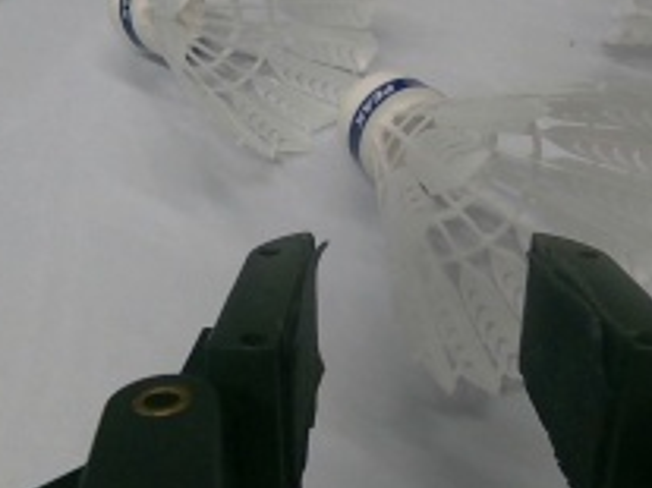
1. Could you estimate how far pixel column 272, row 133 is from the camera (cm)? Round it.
Approx. 19 centimeters.
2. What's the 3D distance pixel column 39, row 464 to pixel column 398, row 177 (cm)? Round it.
Approx. 10 centimeters.
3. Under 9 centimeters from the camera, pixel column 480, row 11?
No.
